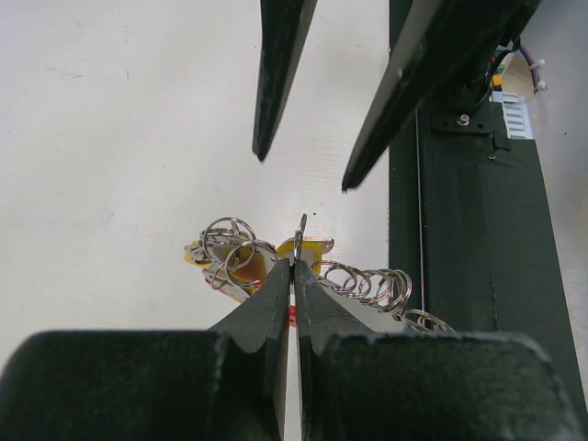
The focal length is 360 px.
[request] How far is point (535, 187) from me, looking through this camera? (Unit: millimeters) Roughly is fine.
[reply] Close to 385 millimetres.
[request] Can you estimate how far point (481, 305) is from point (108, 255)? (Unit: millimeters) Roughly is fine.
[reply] About 373 millimetres, straight-line.
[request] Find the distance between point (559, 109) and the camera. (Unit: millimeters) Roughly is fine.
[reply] About 428 millimetres from the camera.
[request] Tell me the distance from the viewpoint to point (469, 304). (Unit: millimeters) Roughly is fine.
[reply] Estimated at 337 millimetres.
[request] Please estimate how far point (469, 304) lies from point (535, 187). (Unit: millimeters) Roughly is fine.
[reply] Somewhere around 156 millimetres.
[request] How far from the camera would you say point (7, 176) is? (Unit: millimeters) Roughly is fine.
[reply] 417 millimetres, roughly.
